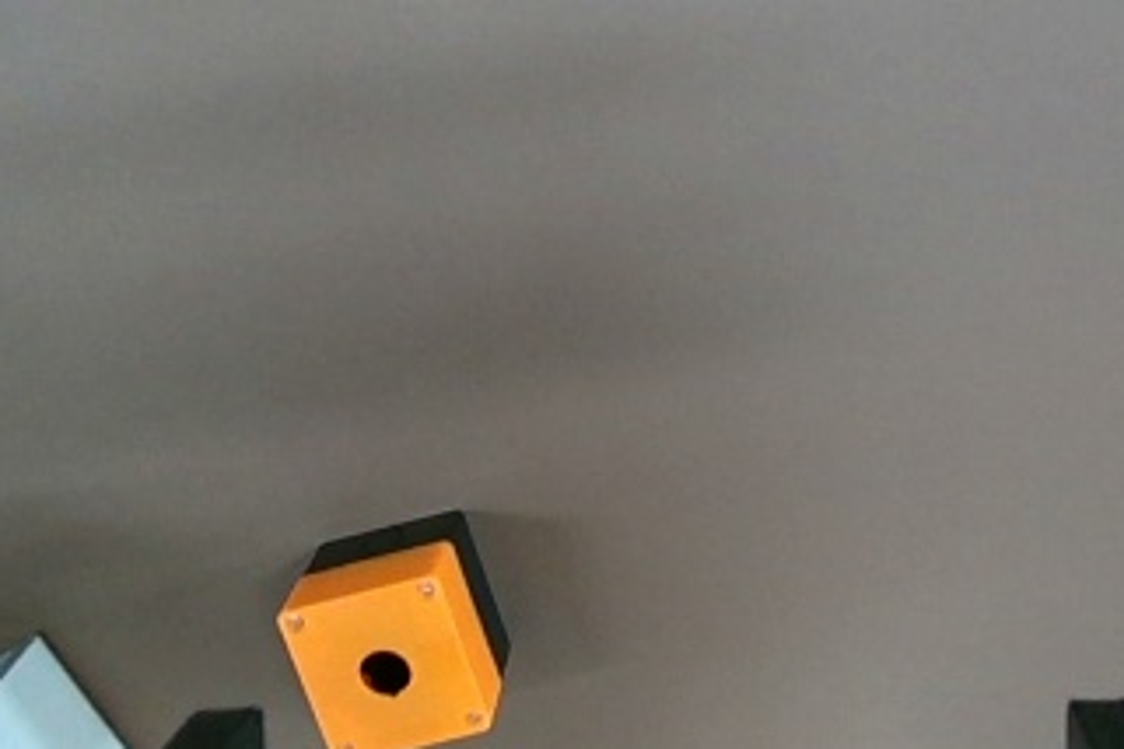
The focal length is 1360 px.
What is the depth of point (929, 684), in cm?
65.3
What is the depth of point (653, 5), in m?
0.569
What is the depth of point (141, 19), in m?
0.566
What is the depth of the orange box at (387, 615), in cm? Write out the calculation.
Actual size ≈ 9.6 cm
Edge pixels: (361, 536), (429, 742)
Apparent size = √((429 - 361)² + (742 - 536)²) = 217 px
Depth = focal length × actual size / apparent size = 1360 × 9.6 / 217 = 60.2 cm
